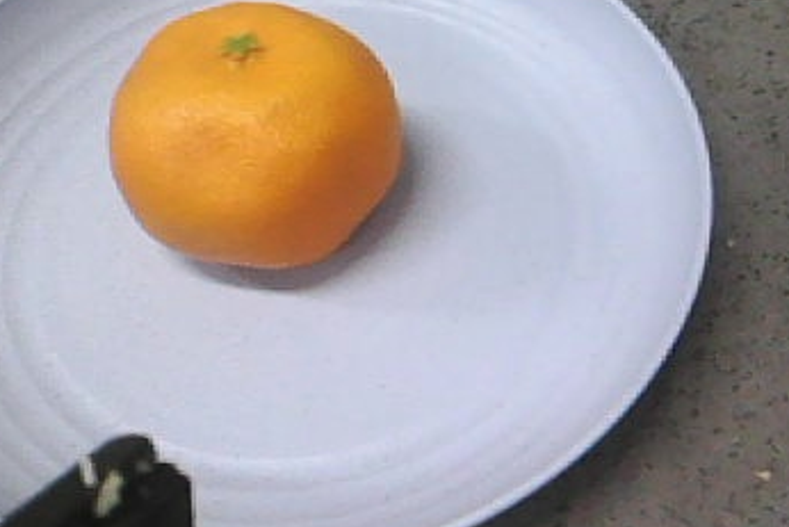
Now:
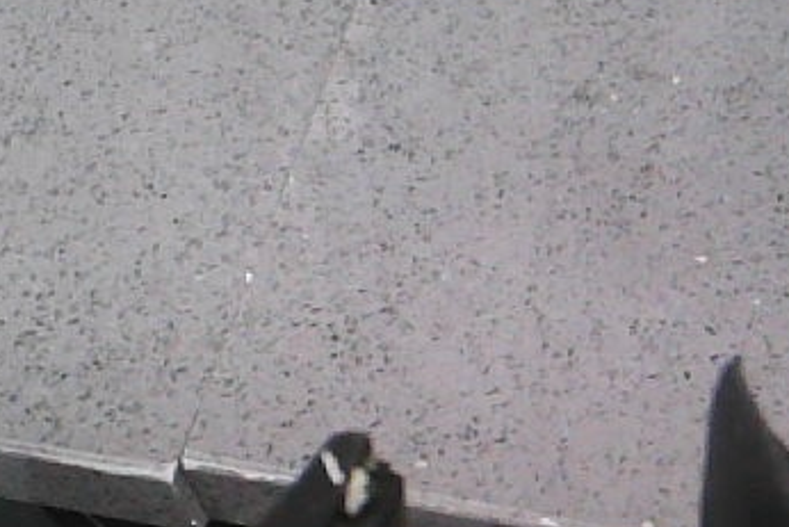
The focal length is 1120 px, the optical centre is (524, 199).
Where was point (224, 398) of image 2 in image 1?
out of view
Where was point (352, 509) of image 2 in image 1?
on the gripper
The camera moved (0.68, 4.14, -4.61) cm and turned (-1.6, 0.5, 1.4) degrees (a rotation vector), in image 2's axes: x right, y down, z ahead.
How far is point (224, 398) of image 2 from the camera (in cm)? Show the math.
Match in image 1: out of view, so can't triangulate
Depth by eye ≈ 30.1 cm
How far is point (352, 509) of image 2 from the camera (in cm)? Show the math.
Match in image 1: it moves with the camera, so can't triangulate
Depth by eye ≈ 9.5 cm
